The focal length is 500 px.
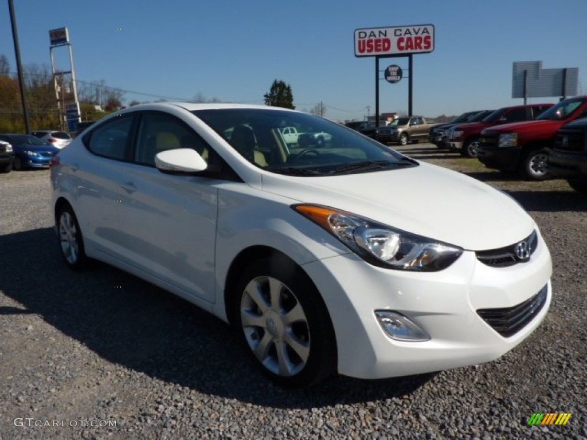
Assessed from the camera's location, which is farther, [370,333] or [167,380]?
[167,380]

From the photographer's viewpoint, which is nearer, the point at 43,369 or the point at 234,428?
the point at 234,428

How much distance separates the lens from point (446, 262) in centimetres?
227

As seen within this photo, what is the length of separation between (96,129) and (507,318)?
12.3 feet

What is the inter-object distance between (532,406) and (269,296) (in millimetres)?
1423

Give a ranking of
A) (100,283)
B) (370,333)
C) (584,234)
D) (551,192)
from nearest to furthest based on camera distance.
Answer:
(370,333)
(100,283)
(584,234)
(551,192)

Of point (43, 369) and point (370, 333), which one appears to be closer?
point (370, 333)

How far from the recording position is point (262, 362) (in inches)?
108

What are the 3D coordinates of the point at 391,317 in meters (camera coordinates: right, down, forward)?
(0.45, 0.44, 2.25)

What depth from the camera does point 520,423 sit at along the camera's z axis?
2.33 meters

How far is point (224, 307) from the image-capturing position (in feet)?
9.52

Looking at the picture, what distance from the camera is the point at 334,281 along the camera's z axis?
227 cm

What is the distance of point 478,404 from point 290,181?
4.90 ft

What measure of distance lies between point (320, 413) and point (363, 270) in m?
0.77

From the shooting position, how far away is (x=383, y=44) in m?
32.4

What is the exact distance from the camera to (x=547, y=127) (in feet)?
31.9

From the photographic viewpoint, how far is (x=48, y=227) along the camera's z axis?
6.80m

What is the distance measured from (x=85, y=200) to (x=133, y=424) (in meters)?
2.43

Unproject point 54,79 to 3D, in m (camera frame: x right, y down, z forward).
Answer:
(-21.00, -12.38, 43.69)

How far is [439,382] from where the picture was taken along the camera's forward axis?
8.89ft

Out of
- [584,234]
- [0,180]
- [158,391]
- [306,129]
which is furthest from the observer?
[0,180]

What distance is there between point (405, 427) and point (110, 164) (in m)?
2.95

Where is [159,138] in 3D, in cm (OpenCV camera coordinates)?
(-98, -59, 361)
